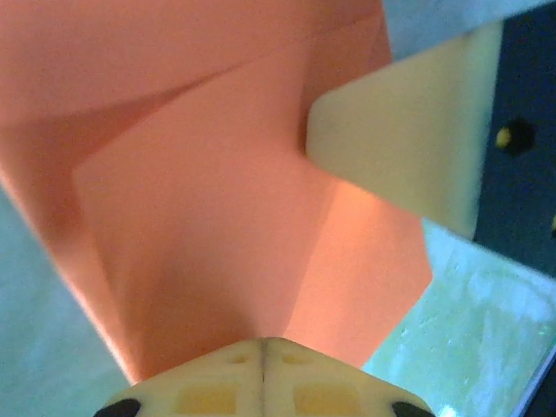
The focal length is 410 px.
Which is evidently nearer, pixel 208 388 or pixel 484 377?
pixel 208 388

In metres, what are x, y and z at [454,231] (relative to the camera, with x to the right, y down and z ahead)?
(0.030, 0.004, 0.071)

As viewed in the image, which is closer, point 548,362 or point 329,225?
point 329,225

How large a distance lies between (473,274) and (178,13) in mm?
158

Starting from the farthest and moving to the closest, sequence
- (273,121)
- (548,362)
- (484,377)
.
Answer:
(548,362) > (484,377) > (273,121)

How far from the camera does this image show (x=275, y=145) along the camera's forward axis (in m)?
0.090

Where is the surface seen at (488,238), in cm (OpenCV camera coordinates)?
(3.5, 0.5, 6.9)

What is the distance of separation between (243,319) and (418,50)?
3.66 inches

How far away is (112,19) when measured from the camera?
0.205ft

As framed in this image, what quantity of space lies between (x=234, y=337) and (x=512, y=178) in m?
0.063

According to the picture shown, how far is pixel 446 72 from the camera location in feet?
0.223

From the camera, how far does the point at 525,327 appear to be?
239 millimetres

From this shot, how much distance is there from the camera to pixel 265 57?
0.084 m

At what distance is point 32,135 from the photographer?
0.188ft

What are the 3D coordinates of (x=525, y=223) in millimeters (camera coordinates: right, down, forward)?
(41, 2, 68)

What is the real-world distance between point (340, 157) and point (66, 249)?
5.5cm

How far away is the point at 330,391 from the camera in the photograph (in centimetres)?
7.2

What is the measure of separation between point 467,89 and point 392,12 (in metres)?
0.056

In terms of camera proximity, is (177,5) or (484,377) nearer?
(177,5)

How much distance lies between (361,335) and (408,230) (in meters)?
0.037

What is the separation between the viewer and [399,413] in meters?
0.061

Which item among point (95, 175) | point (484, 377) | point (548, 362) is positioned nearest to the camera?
point (95, 175)

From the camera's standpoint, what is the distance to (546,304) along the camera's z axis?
0.854 ft
